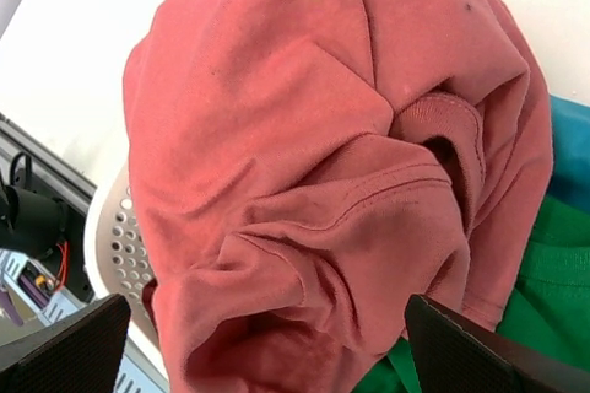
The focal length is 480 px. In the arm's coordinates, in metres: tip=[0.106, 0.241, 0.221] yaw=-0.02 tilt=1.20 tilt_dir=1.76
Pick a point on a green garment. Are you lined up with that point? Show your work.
Green garment: at (578, 307)
Where the gripper would land, going straight down: (324, 317)
Error right in the picture ~ 0.090 m
Error up in the picture ~ 0.005 m
Picture right, in the arm's axes = (cos(yaw), sin(yaw)) = (cos(-0.02), sin(-0.02)) = (1.000, -0.020)
Picture up, in the arm's axes = (-sin(yaw), cos(yaw)) = (0.020, 1.000)
Move = error right * picture right + error up * picture up = 0.090 * (1.000, -0.020) + 0.005 * (0.020, 1.000) = (0.090, 0.003) m
Target = tip + move = (0.106, 0.241) + (0.090, 0.003) = (0.196, 0.244) m
Length of the move = sqrt(0.090**2 + 0.003**2) = 0.090 m
Lined up (within 0.02 m)? 0.090 >= 0.02, so no
